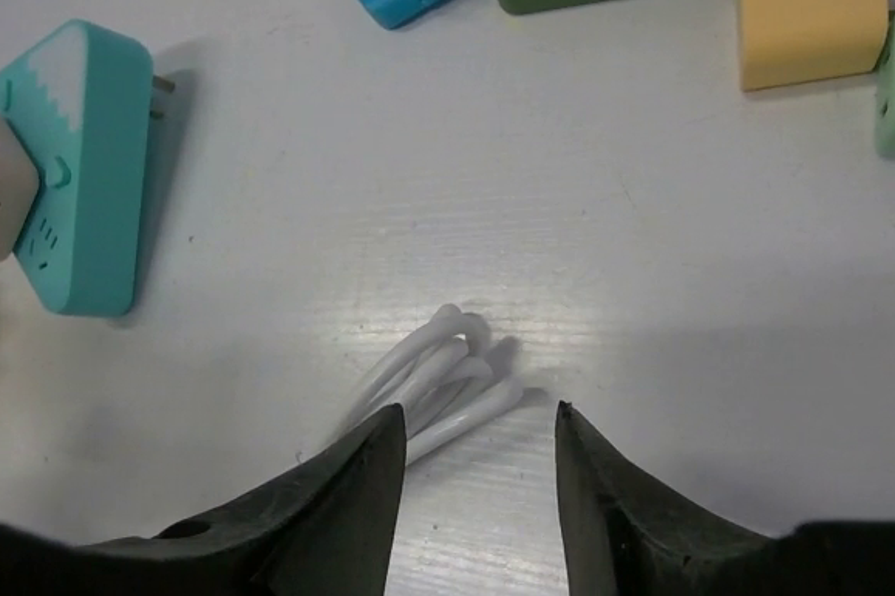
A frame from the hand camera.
If a perception system reported the white plug's side relative to the gripper in the camera view with left and right swapped by a bug, which side would it report, right or left?
Answer: Right.
Moving the white plug the greatest distance sideways to touch a side border, which border, right or left, would it touch?
Answer: Right.
